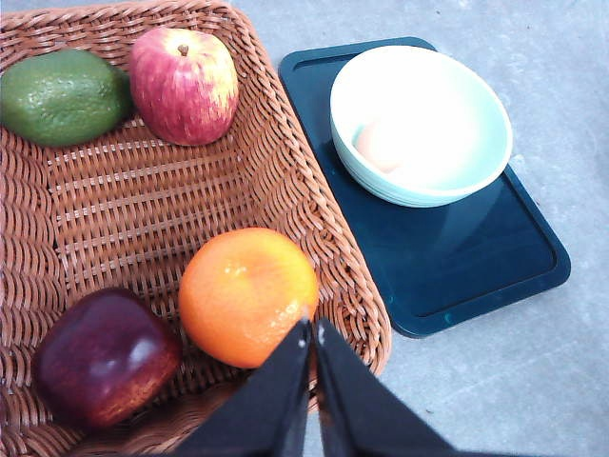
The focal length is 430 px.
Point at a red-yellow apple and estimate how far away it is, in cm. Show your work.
Location: (185, 88)
Edges: (183, 29), (183, 144)
Size in pixels = 144 - 29 = 115 px
Real size ≈ 7.5 cm
Depth = focal length · real size / size in pixels = 430 · 7.5 / 115 = 28.0 cm
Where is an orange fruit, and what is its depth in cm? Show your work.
Location: (248, 285)
Edges: (193, 339), (297, 245)
Size in pixels = √((297 - 193)² + (339 - 245)²) = 140 px
Real size ≈ 7.3 cm
Depth = focal length · real size / size in pixels = 430 · 7.3 / 140 = 22.4 cm
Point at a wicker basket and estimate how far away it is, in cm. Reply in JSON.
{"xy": [115, 209], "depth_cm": 29.0}
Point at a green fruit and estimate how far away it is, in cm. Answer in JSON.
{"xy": [64, 97], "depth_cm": 26.8}
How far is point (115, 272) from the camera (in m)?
0.273
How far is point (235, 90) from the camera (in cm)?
29.4
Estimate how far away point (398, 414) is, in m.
0.079
